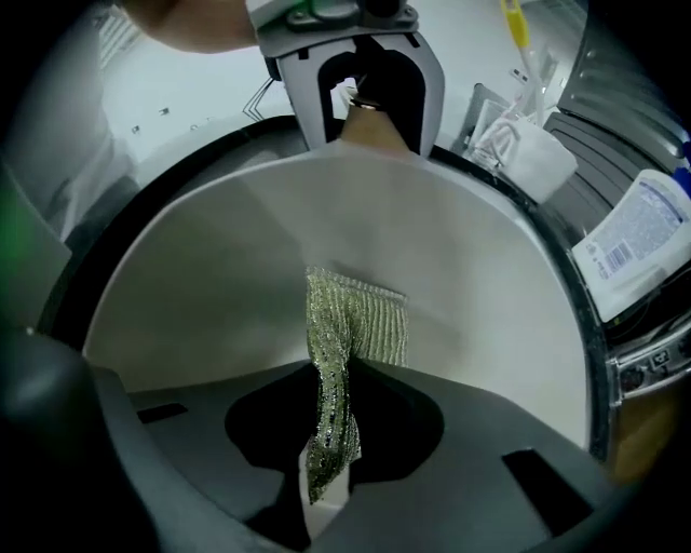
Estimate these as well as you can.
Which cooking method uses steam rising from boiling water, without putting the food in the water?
Steaming
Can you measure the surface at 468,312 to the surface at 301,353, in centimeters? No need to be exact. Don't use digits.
Fourteen centimetres.
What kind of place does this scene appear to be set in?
It looks like a sink or washing-up area with cleaning items around it.
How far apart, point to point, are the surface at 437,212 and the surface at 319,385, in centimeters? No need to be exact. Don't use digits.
Fourteen centimetres.
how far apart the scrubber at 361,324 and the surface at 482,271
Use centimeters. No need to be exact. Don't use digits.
Eleven centimetres.
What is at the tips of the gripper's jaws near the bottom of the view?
A shiny, greenish-gold ribbed piece of material is between the jaws.
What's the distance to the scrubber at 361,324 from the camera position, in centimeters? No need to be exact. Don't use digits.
Eleven centimetres.
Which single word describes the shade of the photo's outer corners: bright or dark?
Dark
